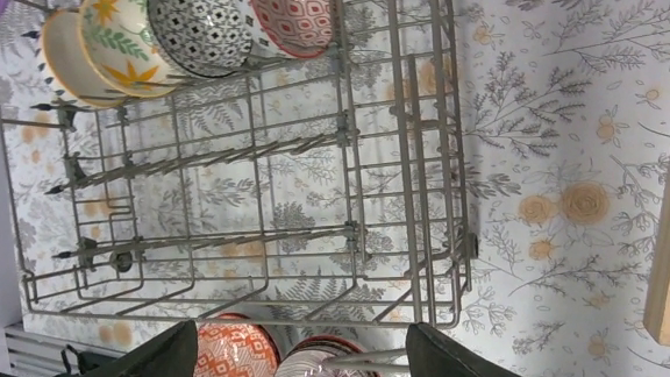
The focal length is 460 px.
required lateral move for the red-patterned bowl @ (x=283, y=1) ... left
the red-patterned bowl @ (x=283, y=1) offset from the jaw tips along pointing direction ... 40.8 cm
